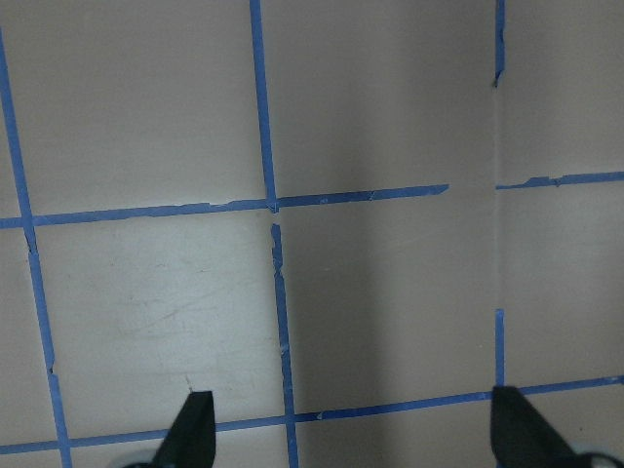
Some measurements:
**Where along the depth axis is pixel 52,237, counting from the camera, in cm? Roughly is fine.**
45 centimetres

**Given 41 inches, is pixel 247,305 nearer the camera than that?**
yes

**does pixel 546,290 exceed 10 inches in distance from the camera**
yes

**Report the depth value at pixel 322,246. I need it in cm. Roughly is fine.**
48 centimetres

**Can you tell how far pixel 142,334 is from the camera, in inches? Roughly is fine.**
19 inches

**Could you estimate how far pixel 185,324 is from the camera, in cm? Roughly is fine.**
48 centimetres

